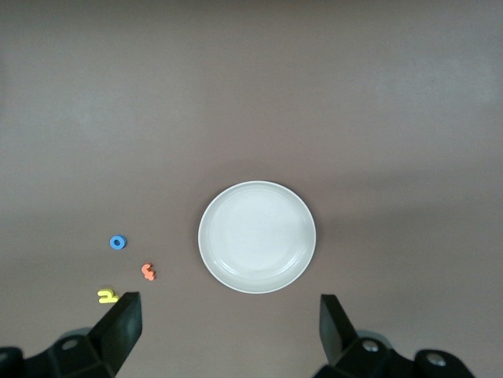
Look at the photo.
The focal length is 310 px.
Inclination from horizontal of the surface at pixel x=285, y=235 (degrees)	2
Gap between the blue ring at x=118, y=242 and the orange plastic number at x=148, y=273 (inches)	2
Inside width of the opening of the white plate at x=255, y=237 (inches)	7
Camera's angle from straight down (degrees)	10
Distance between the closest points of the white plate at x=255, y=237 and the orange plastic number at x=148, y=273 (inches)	4
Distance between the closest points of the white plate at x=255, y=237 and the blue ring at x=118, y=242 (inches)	5
